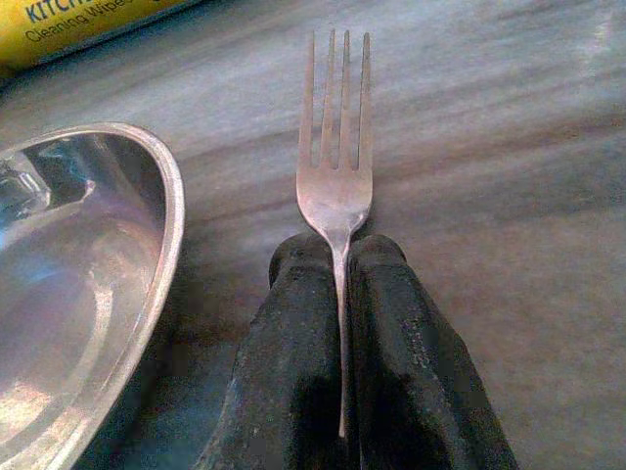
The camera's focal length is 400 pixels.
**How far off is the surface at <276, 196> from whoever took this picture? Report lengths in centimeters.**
13

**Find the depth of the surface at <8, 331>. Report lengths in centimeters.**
13

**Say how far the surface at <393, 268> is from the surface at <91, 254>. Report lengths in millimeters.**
107

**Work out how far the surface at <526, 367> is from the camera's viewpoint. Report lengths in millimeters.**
76

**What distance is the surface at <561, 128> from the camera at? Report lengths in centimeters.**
11

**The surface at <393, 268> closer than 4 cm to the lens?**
No.

